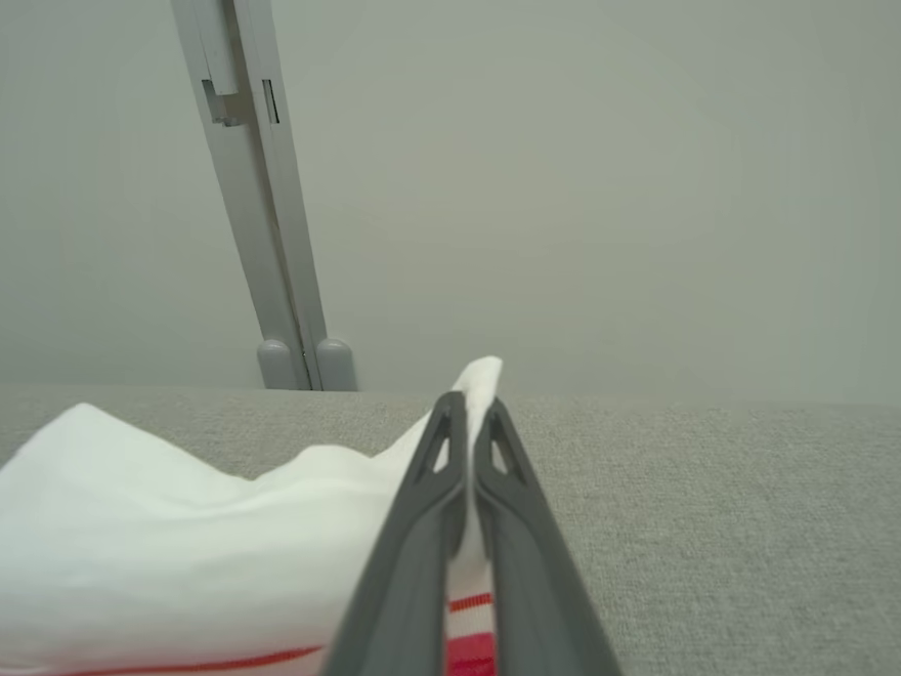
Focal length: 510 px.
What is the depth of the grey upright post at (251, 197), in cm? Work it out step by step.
Real size ~ 7.9 cm
Endpoints: (224, 204), (300, 186)
Size in the image = sqrt((300 - 224)**2 + (204 - 186)**2) = 78 px
Depth = focal length * real size / size in the image = 510 * 7.9 / 78 = 51.7 cm
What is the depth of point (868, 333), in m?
0.555
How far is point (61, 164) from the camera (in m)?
0.473
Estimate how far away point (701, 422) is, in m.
0.270
